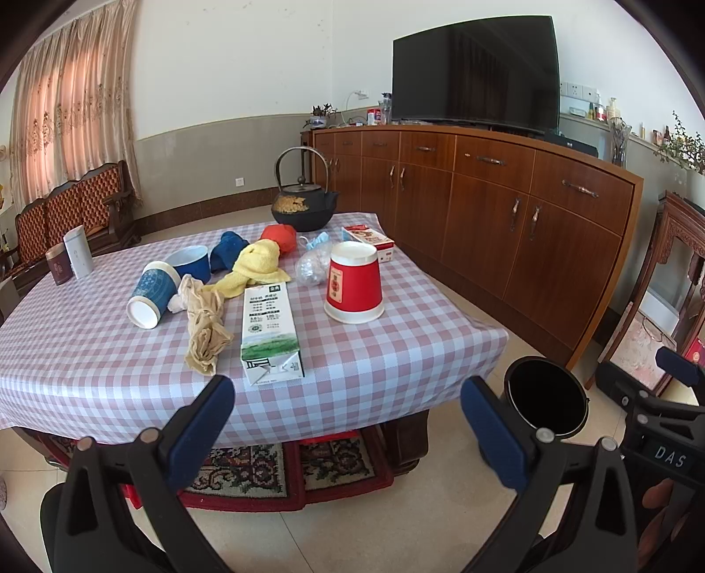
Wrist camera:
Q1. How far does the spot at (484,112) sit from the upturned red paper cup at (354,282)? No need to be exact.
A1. 134 cm

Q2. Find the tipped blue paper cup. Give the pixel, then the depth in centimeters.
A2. (152,295), 29 cm

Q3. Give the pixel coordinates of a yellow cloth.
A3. (260,267)

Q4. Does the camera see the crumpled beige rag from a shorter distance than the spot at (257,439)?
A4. yep

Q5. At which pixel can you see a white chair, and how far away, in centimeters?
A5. No white chair in view, so I can't say.

